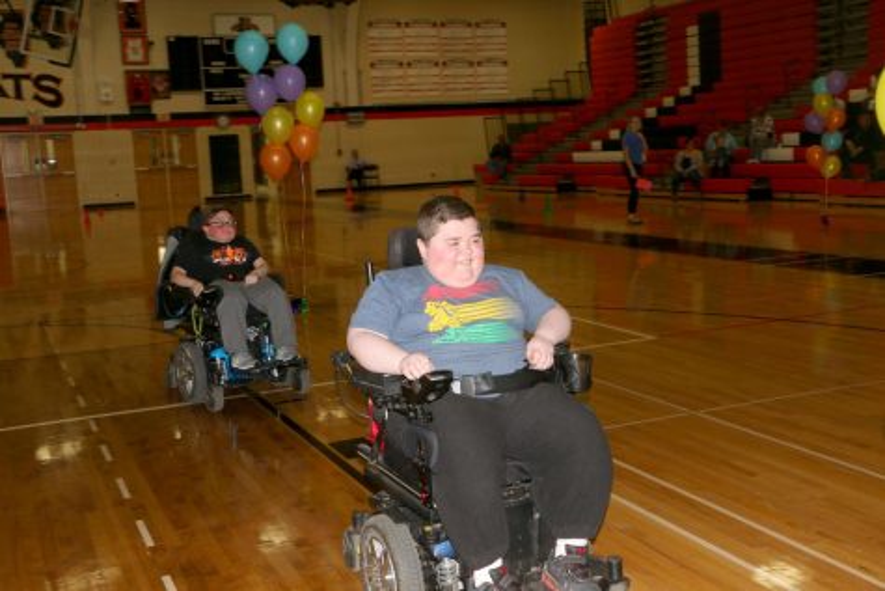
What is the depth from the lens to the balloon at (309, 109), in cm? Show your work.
Opposite edges: (309, 90), (309, 126)
Actual size across the view: about 30.7 cm
Size in the image = 126 - 90 = 36 px
Focal length: about 1000 px
Distance from the camera = focal length * actual size / size in the image = 1000 * 30.7 / 36 = 852.8 cm
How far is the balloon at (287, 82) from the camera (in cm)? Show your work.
Opposite edges: (289, 64), (289, 101)
Actual size across the view: about 31.3 cm
Size in the image = 101 - 64 = 37 px
Distance from the camera = focal length * actual size / size in the image = 1000 * 31.3 / 37 = 845.9 cm
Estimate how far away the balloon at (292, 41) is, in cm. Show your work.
Opposite edges: (292, 22), (292, 64)
Actual size across the view: about 37.0 cm
Size in the image = 64 - 22 = 42 px
Distance from the camera = focal length * actual size / size in the image = 1000 * 37.0 / 42 = 881.0 cm
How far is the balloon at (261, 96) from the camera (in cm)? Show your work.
Opposite edges: (261, 73), (261, 114)
Actual size across the view: about 35.0 cm
Size in the image = 114 - 73 = 41 px
Distance from the camera = focal length * actual size / size in the image = 1000 * 35.0 / 41 = 853.7 cm
